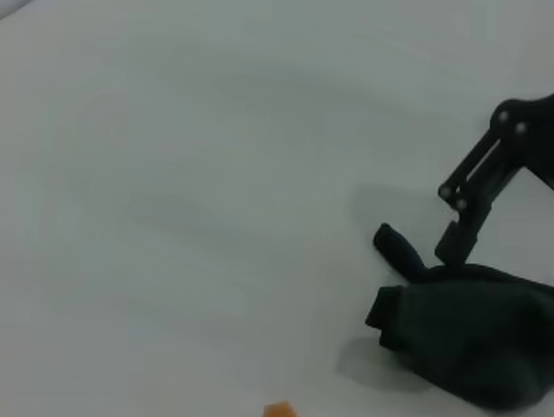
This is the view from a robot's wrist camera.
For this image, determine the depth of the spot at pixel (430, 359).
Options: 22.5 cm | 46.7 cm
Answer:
46.7 cm
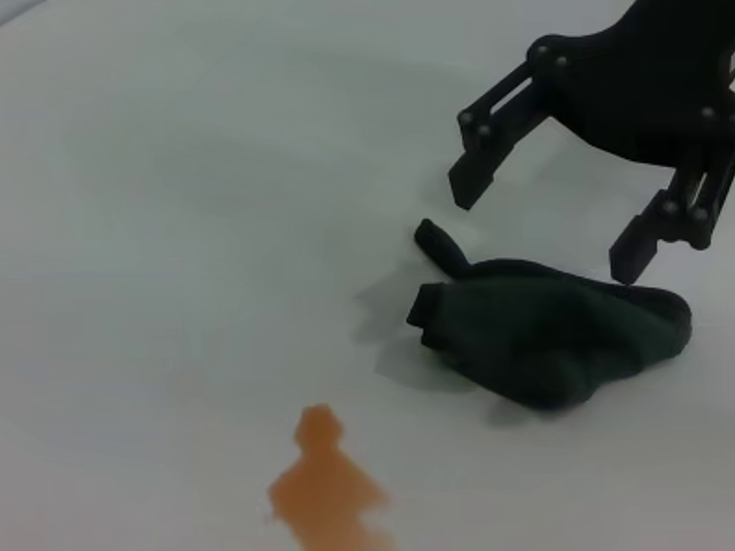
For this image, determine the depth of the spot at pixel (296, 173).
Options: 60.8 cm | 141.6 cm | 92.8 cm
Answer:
60.8 cm
